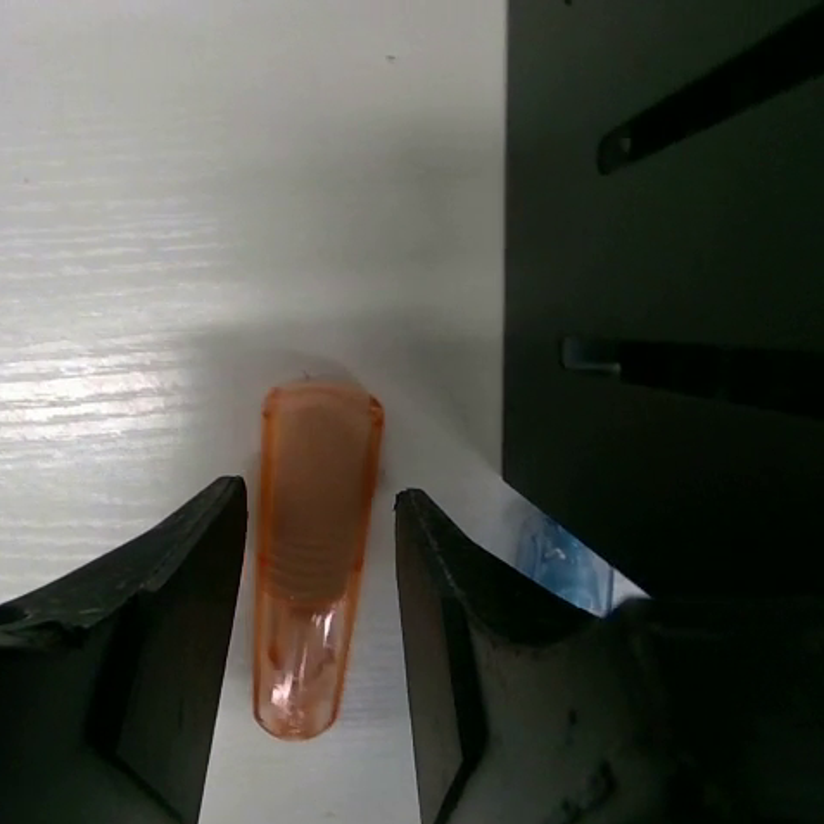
longest extent of the orange-capped highlighter at [322, 427] (cm): 8.7
the orange-capped highlighter at [322, 427]_width (cm): 2.5
viewer distance to the orange-capped highlighter at [322, 427] (cm): 15.1
